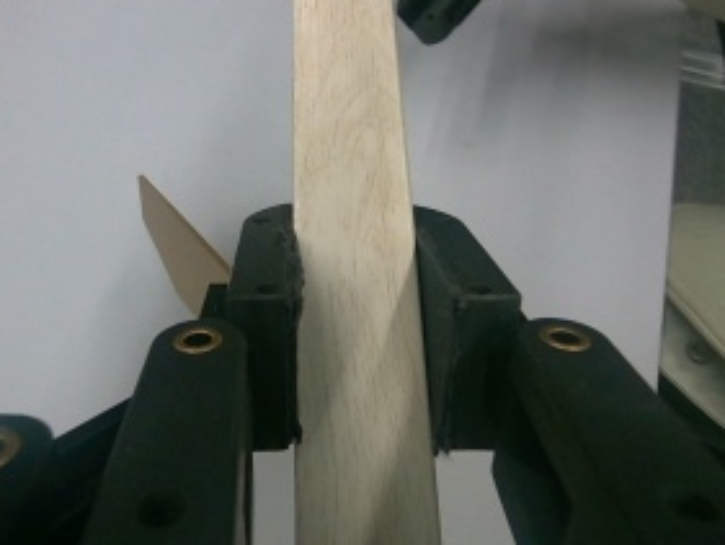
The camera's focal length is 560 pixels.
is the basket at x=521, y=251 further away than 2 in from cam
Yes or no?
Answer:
Not found
